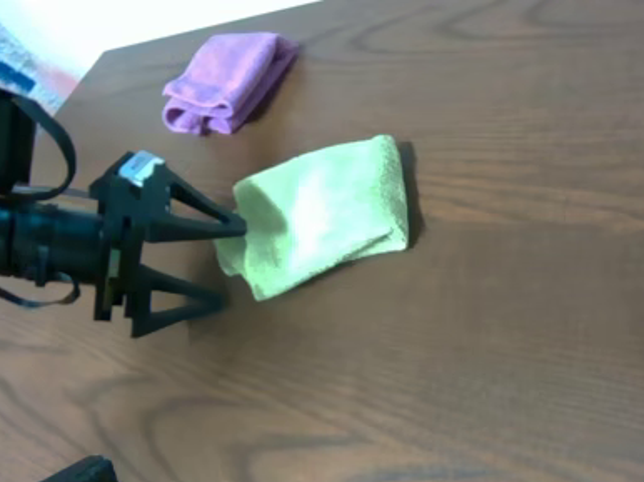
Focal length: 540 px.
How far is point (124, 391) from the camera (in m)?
0.487
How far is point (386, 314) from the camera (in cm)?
40.5
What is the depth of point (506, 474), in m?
0.312
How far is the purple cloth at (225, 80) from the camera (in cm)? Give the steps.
Real size ≈ 15.6 cm
Opposite edges: (180, 131), (268, 33)
Apparent size = √((268 - 180)² + (131 - 33)²) = 132 px
Distance = focal length × real size / apparent size = 540 × 15.6 / 132 = 63.8 cm
